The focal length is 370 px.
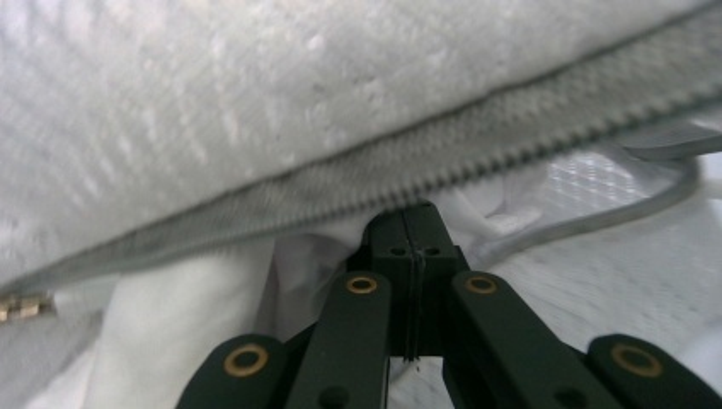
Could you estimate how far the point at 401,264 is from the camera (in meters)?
0.079

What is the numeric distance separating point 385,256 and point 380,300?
14 mm

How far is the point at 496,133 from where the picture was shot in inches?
2.71

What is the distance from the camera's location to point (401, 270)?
80 mm

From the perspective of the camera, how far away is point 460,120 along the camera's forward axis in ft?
0.232

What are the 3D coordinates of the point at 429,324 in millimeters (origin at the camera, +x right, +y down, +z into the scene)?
(15, 27, 83)

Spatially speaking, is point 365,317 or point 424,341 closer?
point 365,317

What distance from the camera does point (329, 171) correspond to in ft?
0.252

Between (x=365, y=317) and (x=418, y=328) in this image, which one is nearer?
(x=365, y=317)

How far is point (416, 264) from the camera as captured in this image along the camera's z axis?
7.9 cm

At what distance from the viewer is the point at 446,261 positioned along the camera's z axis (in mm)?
79

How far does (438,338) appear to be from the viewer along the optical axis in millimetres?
83

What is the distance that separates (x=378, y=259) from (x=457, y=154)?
2.7 centimetres

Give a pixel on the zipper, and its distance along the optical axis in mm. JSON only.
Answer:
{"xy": [475, 161], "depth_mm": 70}

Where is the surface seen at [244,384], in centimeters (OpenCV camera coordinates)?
(-1.7, 2.6, 5.3)
